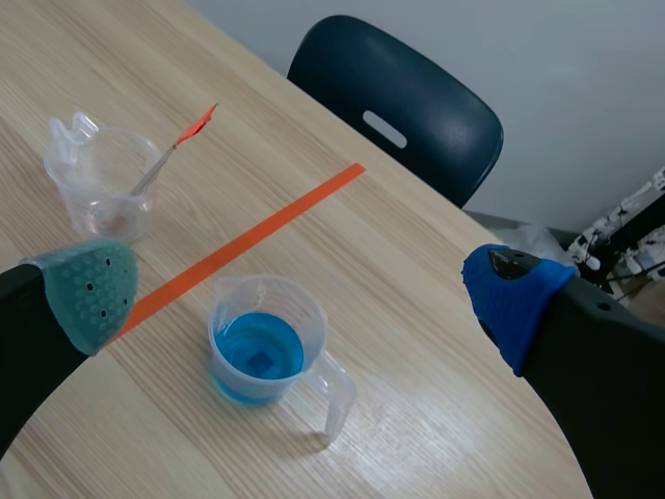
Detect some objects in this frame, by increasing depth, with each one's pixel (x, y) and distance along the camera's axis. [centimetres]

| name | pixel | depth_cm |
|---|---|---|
| clear plastic measuring cup | [274, 295] | 35.3 |
| clear plastic measuring cup | [94, 167] | 40.5 |
| orange tape strip | [175, 288] | 40.8 |
| dark blue chair | [350, 66] | 75.6 |

